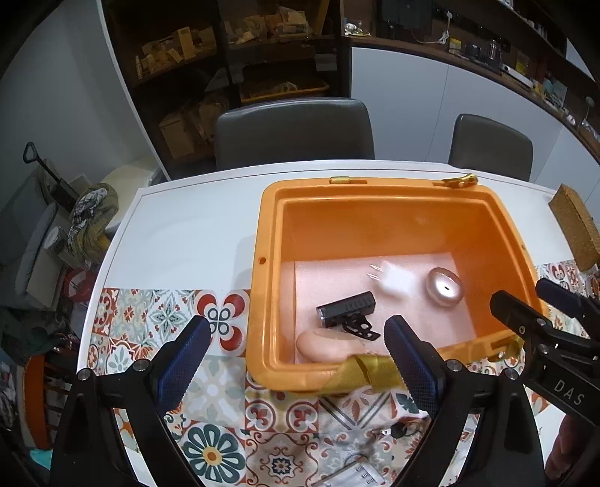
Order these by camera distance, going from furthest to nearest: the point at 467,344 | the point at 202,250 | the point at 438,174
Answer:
1. the point at 438,174
2. the point at 202,250
3. the point at 467,344

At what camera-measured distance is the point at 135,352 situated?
0.28 meters

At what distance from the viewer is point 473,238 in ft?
0.83

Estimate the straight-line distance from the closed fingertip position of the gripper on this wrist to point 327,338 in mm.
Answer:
96

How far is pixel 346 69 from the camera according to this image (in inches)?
22.79

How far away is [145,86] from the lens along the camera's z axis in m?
0.61

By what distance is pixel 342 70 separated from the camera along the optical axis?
613mm

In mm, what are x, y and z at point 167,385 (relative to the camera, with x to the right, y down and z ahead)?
(-48, 48, 65)

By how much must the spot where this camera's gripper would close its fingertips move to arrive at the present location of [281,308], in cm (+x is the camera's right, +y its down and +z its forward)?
(-1.3, 1.1, 6.3)

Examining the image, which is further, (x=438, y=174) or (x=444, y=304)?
(x=438, y=174)

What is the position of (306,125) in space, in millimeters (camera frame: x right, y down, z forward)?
(22, -295, 467)

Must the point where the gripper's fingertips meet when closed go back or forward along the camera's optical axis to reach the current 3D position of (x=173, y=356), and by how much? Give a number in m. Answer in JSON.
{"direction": "back", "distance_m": 0.054}

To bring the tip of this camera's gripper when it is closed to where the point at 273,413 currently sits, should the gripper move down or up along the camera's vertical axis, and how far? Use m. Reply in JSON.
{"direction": "down", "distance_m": 0.159}

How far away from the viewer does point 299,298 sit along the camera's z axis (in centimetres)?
30.4

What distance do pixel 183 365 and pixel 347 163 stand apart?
482 mm

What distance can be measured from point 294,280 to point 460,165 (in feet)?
1.69

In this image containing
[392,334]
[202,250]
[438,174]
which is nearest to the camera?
[392,334]

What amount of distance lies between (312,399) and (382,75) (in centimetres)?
89.5

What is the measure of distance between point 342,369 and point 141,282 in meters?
0.38

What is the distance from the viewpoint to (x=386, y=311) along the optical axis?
0.28 metres

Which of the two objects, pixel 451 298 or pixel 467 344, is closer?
pixel 467 344

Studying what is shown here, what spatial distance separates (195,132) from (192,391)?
3.459ft

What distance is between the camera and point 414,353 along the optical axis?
0.08m

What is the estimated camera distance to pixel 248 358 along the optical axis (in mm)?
141

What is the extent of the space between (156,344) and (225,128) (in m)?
0.46

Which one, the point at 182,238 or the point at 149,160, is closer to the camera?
the point at 182,238

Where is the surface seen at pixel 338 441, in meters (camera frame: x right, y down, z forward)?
(0.049, 0.225, 0.207)
